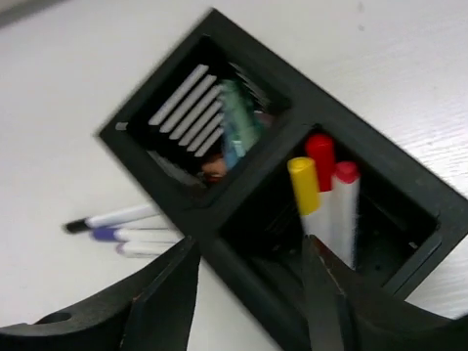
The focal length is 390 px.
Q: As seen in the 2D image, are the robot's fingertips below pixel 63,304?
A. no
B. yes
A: A
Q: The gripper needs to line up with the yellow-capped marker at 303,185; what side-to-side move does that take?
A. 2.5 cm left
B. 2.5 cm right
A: B
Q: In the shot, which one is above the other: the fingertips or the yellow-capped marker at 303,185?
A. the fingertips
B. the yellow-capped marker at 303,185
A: B
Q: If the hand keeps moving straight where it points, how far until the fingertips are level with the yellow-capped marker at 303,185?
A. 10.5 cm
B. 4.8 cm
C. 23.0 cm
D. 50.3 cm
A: B
